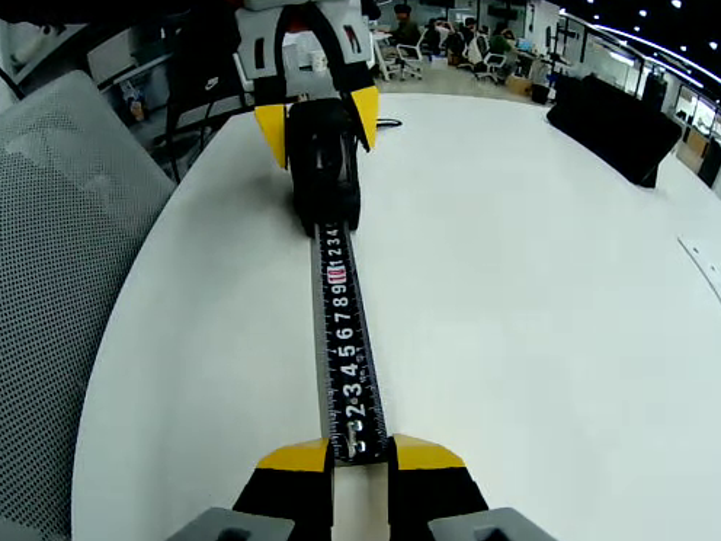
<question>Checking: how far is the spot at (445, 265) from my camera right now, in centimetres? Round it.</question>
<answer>Roughly 19 centimetres.</answer>
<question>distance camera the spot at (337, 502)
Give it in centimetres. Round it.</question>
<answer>Roughly 10 centimetres.</answer>
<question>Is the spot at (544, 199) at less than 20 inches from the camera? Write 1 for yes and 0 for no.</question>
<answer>1</answer>
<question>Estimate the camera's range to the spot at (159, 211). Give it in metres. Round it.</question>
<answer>Roughly 0.28 metres.</answer>
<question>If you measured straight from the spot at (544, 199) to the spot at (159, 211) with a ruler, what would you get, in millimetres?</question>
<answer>Roughly 391 millimetres.</answer>
